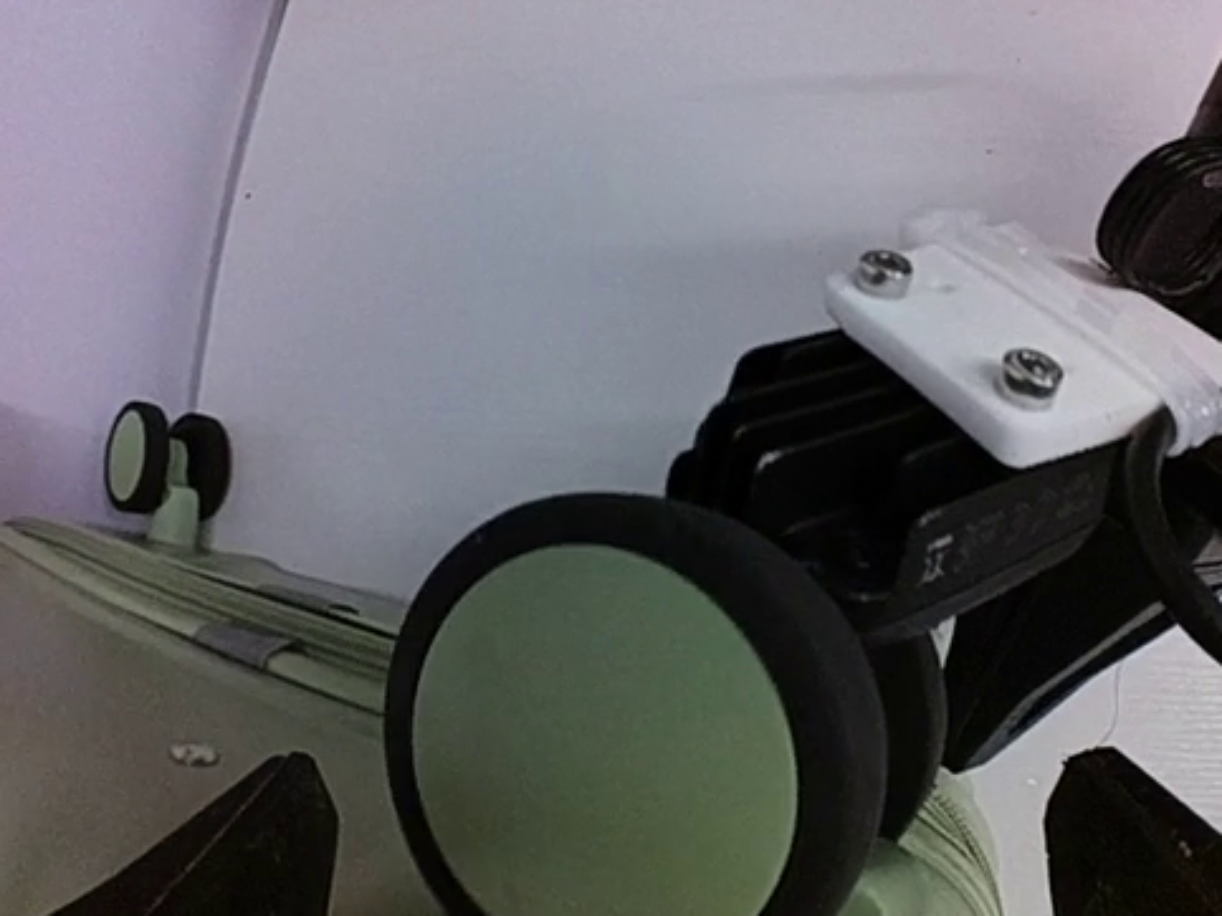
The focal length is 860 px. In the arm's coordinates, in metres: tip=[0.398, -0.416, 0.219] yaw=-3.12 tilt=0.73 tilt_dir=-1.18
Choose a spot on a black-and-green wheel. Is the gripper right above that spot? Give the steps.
Black-and-green wheel: pixel (641, 735)
Going straight down, the gripper lands at: (686, 822)
Error right in the image ~ 0.000 m
Error up in the image ~ 0.014 m
Image right, in the arm's axes = (cos(yaw), sin(yaw)) = (cos(-3.12), sin(-3.12)) = (-1.000, -0.022)
Image up, in the arm's axes = (-sin(yaw), cos(yaw)) = (0.022, -1.000)
Move = error right * image right + error up * image up = 0.000 * (-1.000, -0.022) + 0.014 * (0.022, -1.000) = (0.000, -0.014) m
Target = tip + move = (0.398, -0.416) + (0.000, -0.014) = (0.398, -0.430) m
Length of the move = sqrt(0.000**2 + (-0.014)**2) = 0.014 m
Lined up (within 0.02 m)? 0.014 < 0.02, so yes
